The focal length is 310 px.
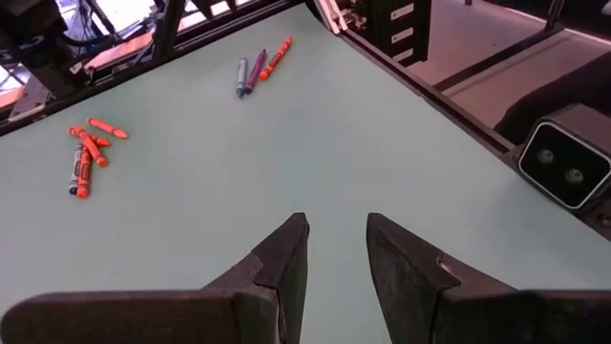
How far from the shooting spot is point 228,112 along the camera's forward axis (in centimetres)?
34.1

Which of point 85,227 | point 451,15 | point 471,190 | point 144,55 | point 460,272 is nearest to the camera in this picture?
point 460,272

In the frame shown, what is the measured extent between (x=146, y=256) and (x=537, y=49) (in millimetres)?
2171

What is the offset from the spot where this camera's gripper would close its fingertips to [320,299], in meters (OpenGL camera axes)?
(-0.003, -0.058, -0.083)

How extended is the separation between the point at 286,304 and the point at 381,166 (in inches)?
7.80

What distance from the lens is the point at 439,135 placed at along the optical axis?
0.255m

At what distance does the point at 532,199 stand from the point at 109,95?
1.609 ft

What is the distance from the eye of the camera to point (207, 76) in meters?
0.395

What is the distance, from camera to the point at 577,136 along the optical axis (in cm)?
16.4

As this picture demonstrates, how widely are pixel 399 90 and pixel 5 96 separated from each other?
1.827 ft

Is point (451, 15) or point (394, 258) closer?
point (394, 258)

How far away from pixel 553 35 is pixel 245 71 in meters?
2.128

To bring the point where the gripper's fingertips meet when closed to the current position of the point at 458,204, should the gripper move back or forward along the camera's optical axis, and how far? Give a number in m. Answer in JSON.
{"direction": "forward", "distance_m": 0.100}

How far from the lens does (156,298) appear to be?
0.116ft

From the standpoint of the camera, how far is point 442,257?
0.237ft

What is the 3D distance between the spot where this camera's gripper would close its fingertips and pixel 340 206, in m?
0.126

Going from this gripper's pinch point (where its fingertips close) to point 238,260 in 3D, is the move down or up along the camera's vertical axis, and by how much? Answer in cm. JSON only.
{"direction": "down", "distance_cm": 4.3}

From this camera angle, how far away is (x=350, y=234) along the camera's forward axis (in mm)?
217

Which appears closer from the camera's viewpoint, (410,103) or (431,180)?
(431,180)

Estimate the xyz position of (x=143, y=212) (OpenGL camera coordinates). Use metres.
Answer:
(-0.147, -0.034, -0.276)

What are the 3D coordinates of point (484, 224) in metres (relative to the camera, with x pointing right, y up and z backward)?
(0.112, -0.031, -0.196)

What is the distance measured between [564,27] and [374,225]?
241.7cm

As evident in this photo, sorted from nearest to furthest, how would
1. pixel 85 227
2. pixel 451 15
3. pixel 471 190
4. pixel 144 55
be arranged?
pixel 471 190 → pixel 85 227 → pixel 144 55 → pixel 451 15

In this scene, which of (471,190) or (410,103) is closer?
(471,190)

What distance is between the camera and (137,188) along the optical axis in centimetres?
29.7

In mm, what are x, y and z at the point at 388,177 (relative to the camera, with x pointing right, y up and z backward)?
(62, -2, -242)

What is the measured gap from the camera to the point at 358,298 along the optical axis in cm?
18.7
